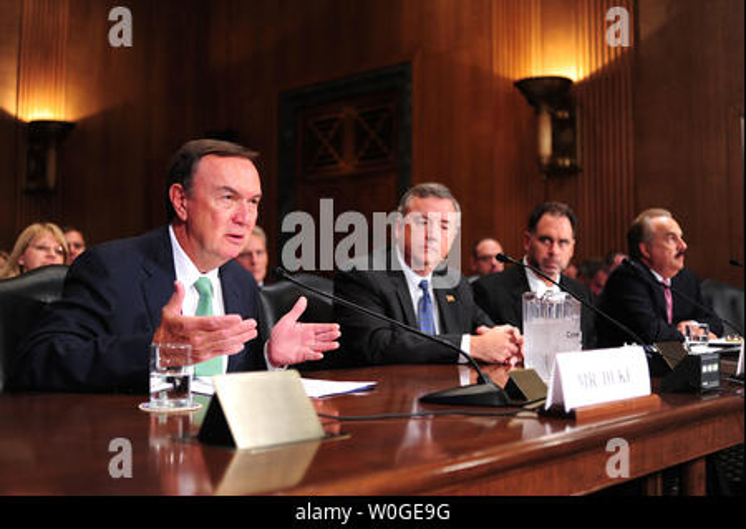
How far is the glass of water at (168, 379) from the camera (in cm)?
126.5
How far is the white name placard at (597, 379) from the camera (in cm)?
121.7
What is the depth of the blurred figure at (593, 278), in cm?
527.0
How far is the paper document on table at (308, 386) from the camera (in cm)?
152.0
